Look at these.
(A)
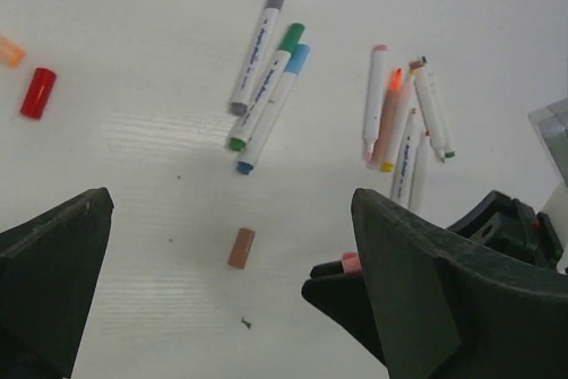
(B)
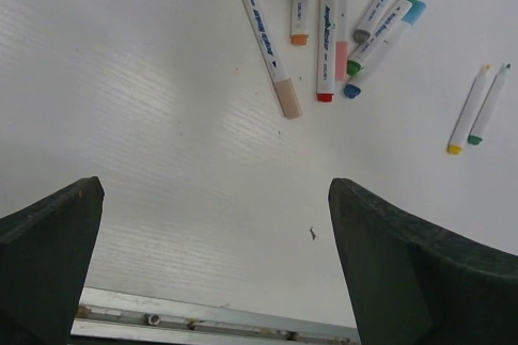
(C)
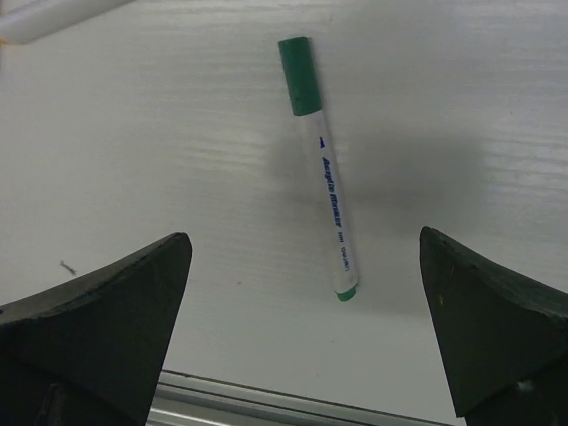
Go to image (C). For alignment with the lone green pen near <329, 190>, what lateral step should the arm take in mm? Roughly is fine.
11 right
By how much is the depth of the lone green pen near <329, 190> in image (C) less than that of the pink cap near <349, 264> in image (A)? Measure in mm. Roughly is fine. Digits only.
73
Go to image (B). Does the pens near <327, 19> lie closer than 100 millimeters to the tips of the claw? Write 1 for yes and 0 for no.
0
